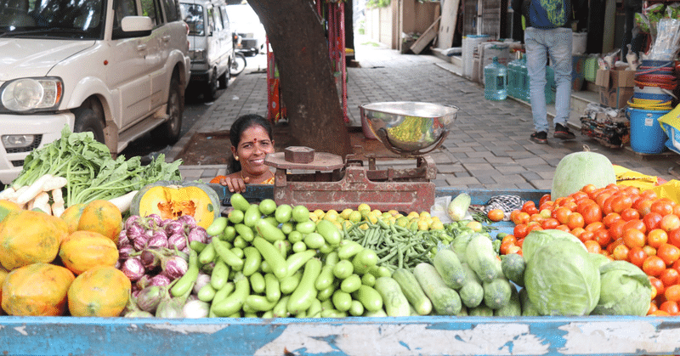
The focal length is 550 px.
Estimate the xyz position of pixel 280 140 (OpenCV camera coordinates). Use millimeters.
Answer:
(-838, -530, 7762)

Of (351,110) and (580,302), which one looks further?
(351,110)

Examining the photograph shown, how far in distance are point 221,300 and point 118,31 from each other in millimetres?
4724

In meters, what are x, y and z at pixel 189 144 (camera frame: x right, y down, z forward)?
(-2.10, -0.48, 7.67)

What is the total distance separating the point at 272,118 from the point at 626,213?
686cm

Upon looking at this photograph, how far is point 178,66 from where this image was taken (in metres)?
8.00

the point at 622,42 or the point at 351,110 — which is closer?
the point at 622,42

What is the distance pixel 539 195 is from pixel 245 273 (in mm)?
2166

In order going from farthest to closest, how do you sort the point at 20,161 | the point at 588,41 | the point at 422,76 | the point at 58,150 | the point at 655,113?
the point at 422,76, the point at 588,41, the point at 655,113, the point at 20,161, the point at 58,150

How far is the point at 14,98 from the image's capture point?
446cm

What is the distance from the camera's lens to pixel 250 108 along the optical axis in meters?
10.4

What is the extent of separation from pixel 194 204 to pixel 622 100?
19.1 ft

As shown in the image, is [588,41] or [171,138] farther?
[588,41]

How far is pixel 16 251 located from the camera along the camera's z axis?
1.91 meters

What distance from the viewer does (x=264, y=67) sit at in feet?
59.3

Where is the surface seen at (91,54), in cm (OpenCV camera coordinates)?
(-233, -116, 514)

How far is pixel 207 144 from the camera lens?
762cm

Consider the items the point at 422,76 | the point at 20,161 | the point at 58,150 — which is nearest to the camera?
the point at 58,150

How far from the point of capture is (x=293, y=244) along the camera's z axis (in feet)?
6.48

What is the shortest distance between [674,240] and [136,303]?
6.93 ft

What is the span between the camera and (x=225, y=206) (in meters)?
3.37

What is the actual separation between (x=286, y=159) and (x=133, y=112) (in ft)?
13.0

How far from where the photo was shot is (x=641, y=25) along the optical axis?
21.0 feet
